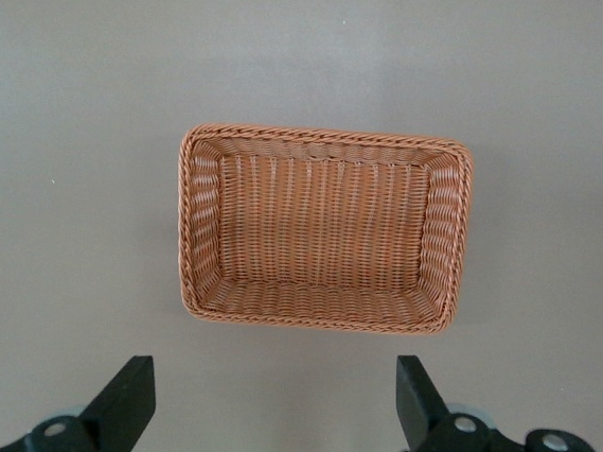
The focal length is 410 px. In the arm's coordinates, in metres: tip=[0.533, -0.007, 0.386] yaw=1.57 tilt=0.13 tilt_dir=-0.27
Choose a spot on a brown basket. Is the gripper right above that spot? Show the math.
Brown basket: at (325, 316)
Spot straight below the gripper: (304, 194)
Gap right in the picture ≈ 0.025 m
Gap up in the picture ≈ -0.145 m
Picture right, in the arm's axes = (cos(yaw), sin(yaw)) = (cos(1.57), sin(1.57)) = (0.001, 1.000)
Picture up, in the arm's axes = (-sin(yaw), cos(yaw)) = (-1.000, 0.001)
Move = gap right * picture right + gap up * picture up = 0.025 * (0.001, 1.000) + (-0.145) * (-1.000, 0.001) = (0.145, 0.025) m
New position = tip + move = (0.533, -0.007) + (0.145, 0.025) = (0.678, 0.018) m
Distance to move = sqrt(0.145^2 + 0.025^2) = 0.147 m
Lined up (within 0.02 m)? 0.147 >= 0.02, so no
